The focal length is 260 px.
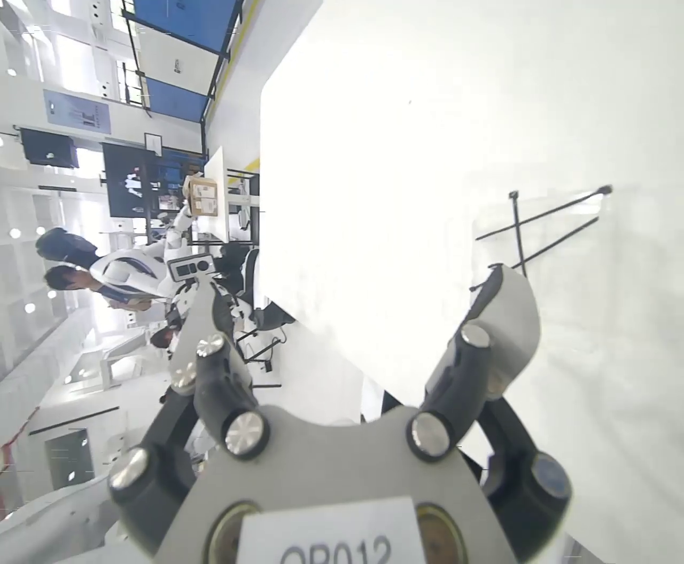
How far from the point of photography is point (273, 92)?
0.60 m

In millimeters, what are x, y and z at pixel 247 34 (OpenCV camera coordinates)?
(-1021, -2434, 2479)

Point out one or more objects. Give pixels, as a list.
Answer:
- clear sheet [488, 250]

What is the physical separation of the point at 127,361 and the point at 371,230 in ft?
21.67

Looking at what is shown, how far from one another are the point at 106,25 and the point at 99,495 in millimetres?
6310

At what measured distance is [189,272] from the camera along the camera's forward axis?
1.313 feet

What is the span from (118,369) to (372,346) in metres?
6.64

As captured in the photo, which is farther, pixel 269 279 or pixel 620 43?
pixel 269 279

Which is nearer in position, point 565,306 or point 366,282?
point 565,306

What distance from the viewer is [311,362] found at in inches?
84.15

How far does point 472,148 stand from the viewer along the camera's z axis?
0.22 meters

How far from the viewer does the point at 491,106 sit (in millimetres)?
207

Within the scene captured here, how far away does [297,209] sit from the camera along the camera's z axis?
52.3 centimetres

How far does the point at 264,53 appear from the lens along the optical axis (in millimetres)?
2194

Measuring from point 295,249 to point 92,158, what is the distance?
5884 mm

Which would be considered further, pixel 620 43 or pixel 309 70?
pixel 309 70

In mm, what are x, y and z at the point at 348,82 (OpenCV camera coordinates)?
(5, -277, 357)

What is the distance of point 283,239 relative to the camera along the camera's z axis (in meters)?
0.60
